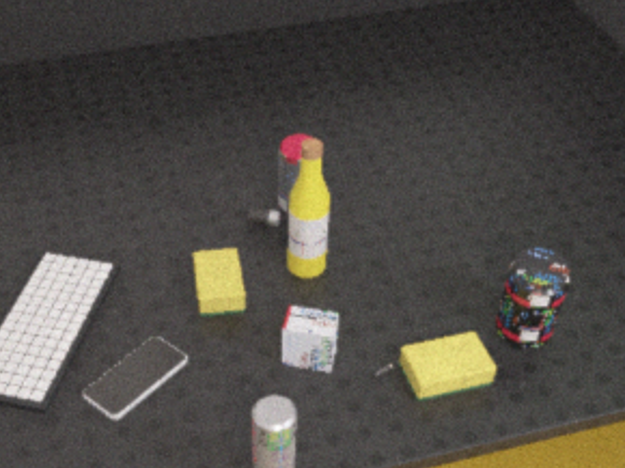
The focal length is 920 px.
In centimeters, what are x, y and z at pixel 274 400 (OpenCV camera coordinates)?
(-4.5, 20.0, 109.8)

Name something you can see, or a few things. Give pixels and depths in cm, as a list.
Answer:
- sponge (218, 283): 138.3 cm
- can (272, 443): 108.5 cm

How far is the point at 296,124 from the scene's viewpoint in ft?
5.834

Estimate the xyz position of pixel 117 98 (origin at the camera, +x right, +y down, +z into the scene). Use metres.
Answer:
(-0.385, -0.266, 1.827)

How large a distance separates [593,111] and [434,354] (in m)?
0.776

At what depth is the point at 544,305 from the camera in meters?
1.296

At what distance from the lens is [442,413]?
1262 mm

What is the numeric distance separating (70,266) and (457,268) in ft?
2.017

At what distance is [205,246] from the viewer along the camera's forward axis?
1504mm

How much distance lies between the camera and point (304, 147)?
132.4 cm

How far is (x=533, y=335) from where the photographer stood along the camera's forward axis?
4.383ft

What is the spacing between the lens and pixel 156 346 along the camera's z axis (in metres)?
1.324

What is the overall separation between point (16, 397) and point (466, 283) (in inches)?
27.63

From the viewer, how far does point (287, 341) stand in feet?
4.212

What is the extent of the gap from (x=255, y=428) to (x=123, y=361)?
29.9cm
